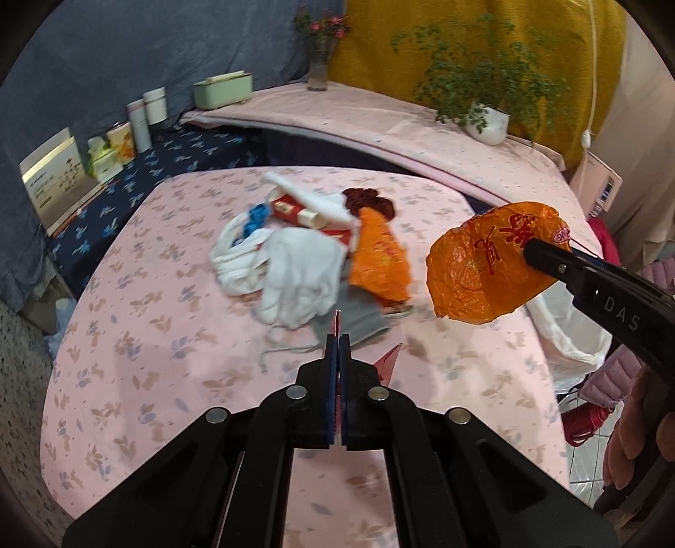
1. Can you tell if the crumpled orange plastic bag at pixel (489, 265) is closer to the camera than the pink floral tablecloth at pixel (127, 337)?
yes
